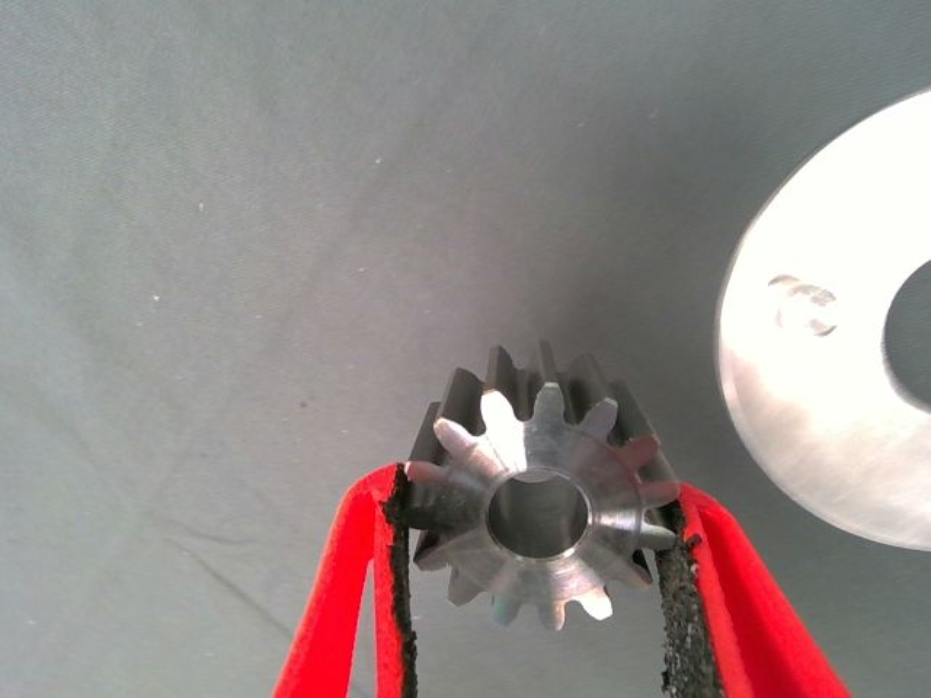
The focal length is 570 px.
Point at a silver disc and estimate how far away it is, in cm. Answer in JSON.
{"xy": [822, 413], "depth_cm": 16.5}
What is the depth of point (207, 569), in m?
0.23
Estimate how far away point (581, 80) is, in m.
0.16
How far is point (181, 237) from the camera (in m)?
0.20
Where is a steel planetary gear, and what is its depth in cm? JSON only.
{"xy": [541, 476], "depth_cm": 8.6}
